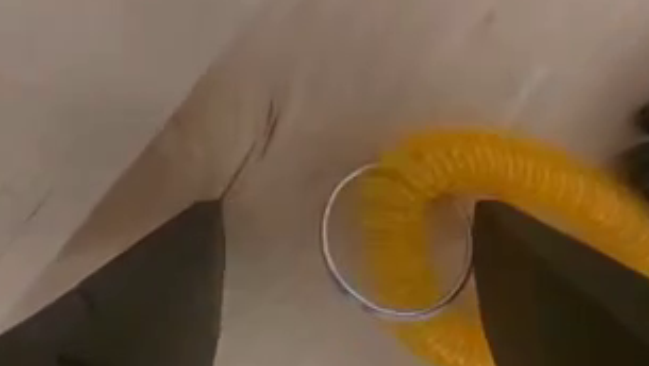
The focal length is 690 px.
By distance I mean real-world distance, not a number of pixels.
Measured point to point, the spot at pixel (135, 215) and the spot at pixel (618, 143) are 3 inches apart.
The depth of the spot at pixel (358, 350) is 5 inches.
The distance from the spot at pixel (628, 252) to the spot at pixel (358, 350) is 2 inches.
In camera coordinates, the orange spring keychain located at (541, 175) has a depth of 4 inches.
